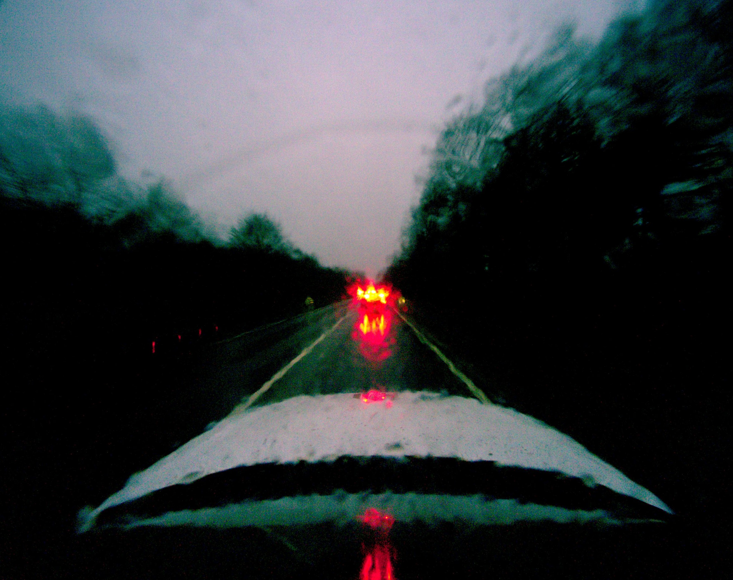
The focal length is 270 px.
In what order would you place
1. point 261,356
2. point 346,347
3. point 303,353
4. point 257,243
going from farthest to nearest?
1. point 257,243
2. point 346,347
3. point 303,353
4. point 261,356

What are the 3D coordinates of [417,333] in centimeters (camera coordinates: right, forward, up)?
(160, 966, -158)

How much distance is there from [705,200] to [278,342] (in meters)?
13.3

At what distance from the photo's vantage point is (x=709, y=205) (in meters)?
8.96

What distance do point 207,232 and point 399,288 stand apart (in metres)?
16.0

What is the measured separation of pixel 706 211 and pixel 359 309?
57.9 feet

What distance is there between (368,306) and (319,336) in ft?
41.5

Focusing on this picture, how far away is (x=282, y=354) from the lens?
21.0 feet

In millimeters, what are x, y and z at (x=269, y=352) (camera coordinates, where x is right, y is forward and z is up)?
(-2388, 6408, -1472)

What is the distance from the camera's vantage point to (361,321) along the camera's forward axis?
2123 cm

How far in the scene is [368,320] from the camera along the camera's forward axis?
833 inches

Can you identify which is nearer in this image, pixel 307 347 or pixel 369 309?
pixel 307 347

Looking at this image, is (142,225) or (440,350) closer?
(440,350)

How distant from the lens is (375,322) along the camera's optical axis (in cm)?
2123

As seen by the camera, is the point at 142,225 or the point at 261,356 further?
the point at 142,225

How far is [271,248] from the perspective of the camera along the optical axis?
111 ft

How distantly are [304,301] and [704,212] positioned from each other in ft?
75.6

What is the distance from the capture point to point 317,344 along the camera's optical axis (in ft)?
26.9

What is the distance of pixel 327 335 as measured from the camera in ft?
30.5

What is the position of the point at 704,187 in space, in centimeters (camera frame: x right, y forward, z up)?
(1093, 902, 325)

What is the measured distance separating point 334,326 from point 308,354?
452cm

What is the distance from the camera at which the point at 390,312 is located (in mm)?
21296

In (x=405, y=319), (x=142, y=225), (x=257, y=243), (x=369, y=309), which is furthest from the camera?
(x=257, y=243)
